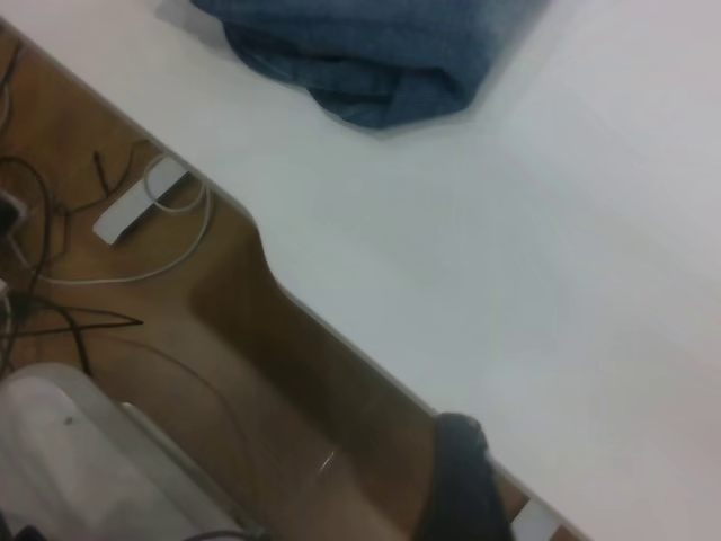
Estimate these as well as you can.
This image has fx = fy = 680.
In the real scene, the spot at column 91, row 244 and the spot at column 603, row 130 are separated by 103.7 centimeters, point to point.
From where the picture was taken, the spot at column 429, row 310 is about 40.9 centimeters away.
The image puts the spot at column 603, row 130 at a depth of 43.9 centimeters.
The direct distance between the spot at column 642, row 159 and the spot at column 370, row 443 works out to 74.4 centimeters.
